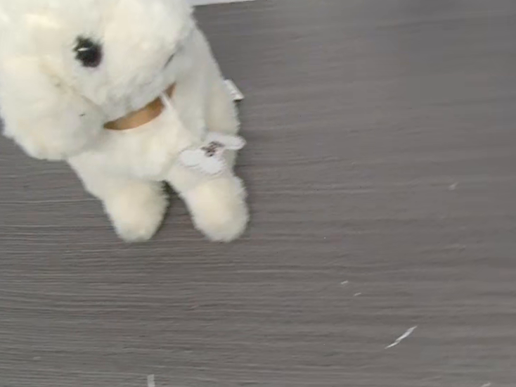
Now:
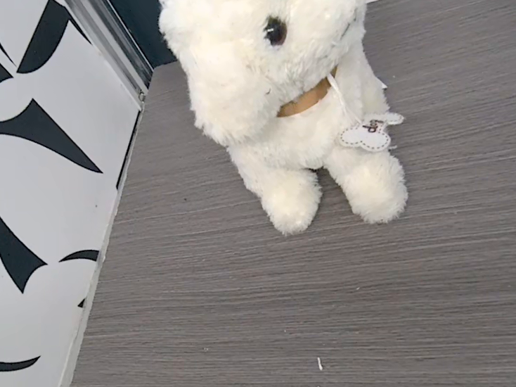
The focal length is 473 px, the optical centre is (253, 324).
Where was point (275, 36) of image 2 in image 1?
[88, 56]
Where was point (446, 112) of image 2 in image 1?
[293, 135]
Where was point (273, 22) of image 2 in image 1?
[84, 43]
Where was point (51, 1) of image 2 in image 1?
out of view
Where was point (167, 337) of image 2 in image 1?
out of view
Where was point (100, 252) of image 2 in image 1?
out of view
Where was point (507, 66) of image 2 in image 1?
[351, 98]
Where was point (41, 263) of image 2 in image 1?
out of view
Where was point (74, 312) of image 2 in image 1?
out of view
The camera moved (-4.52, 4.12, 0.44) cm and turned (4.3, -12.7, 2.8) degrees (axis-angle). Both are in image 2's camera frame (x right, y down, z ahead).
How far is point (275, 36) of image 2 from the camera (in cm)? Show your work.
In image 1: (88, 56)
Lens distortion: small, but non-square pixels can throw off triangulation
Depth ≈ 26.2 cm
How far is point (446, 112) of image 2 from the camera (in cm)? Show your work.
In image 1: (293, 135)
Lens distortion: small, but non-square pixels can throw off triangulation
Depth ≈ 40.7 cm
